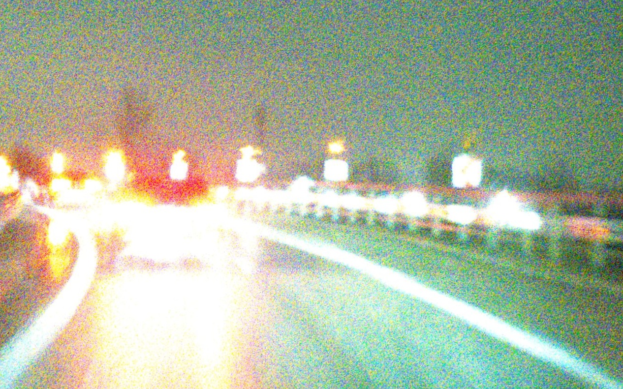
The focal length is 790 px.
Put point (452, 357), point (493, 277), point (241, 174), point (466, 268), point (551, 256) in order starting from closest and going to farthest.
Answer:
1. point (452, 357)
2. point (493, 277)
3. point (466, 268)
4. point (551, 256)
5. point (241, 174)

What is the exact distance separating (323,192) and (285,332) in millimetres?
17867

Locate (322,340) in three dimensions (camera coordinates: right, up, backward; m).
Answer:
(0.10, -1.24, -7.14)

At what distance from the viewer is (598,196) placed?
503 inches

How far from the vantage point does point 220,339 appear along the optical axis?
22.9 ft

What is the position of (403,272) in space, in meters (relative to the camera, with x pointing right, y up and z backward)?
(1.33, -1.08, -11.61)

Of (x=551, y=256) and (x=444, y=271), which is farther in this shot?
(x=551, y=256)

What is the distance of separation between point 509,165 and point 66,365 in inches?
514

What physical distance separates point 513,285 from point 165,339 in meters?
5.30

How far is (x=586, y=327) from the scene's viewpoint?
7.89 meters

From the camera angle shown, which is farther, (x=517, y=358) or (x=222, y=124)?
(x=222, y=124)

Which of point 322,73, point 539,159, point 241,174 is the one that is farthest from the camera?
point 241,174

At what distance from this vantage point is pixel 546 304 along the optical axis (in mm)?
9276

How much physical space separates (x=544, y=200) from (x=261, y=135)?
1951 centimetres

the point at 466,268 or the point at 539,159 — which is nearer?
the point at 466,268

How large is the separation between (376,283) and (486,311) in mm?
2335

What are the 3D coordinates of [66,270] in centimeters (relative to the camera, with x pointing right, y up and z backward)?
(-361, -107, -1157)

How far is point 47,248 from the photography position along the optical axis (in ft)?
47.6

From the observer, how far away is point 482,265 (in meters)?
12.9

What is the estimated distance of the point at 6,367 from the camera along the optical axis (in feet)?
19.7

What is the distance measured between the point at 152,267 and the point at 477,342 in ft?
19.5

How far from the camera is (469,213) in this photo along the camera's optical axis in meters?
16.7

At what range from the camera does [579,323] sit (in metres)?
8.01
